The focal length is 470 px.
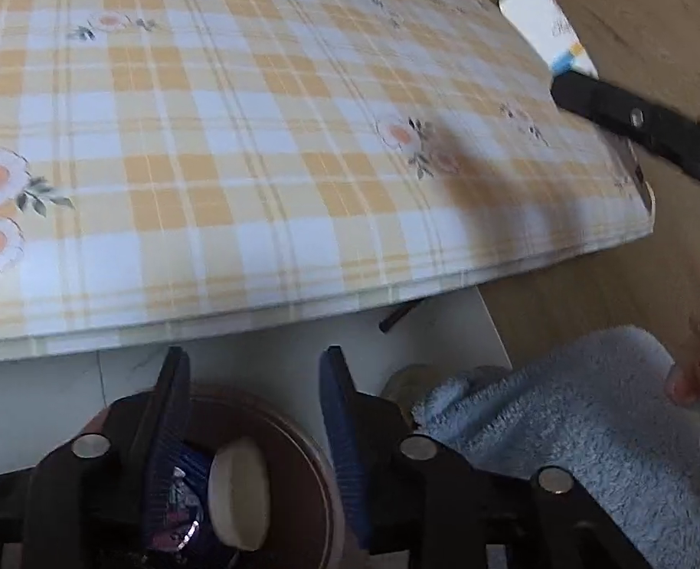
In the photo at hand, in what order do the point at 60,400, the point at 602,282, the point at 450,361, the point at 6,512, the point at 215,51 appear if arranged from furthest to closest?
the point at 450,361, the point at 602,282, the point at 60,400, the point at 215,51, the point at 6,512

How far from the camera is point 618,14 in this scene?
2.084 ft

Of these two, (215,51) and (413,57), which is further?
(413,57)

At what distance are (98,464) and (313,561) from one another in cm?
39.8

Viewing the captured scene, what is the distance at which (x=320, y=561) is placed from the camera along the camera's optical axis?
1.250 feet

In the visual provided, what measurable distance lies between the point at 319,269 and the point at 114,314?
106mm

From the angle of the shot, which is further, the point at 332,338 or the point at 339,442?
the point at 332,338

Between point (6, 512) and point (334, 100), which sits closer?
point (6, 512)

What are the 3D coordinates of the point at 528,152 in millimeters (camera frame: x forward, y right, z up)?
(418, 176, 119)

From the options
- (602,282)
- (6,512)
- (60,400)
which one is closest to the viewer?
(6,512)

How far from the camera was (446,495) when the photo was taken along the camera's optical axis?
2.82 inches

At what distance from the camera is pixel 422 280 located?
29.0 cm

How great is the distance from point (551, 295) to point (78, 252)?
871 mm

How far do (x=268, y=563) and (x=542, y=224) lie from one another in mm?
440

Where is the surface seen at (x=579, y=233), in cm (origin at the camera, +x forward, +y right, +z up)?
(40.8, 22.0, 4.2)

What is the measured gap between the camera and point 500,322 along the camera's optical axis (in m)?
0.989

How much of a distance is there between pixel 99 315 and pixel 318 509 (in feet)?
1.036

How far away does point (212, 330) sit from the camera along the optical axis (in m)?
0.220

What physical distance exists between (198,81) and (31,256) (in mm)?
159

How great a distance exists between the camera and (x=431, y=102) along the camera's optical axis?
14.90 inches

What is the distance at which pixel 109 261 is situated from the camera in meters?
0.187

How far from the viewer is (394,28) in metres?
0.438

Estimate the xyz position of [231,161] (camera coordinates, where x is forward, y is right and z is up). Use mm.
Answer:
(245, -64, 67)
